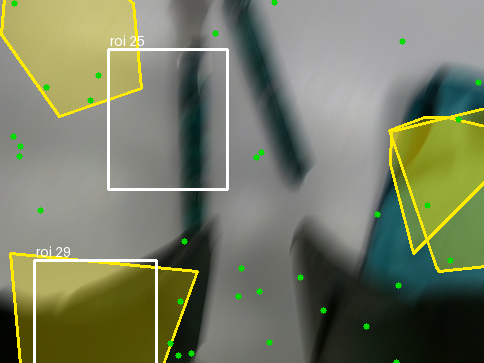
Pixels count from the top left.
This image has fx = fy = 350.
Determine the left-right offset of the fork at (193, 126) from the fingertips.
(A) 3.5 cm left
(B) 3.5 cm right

(A)

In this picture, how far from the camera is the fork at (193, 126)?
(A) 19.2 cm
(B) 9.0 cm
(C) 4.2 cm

(A)

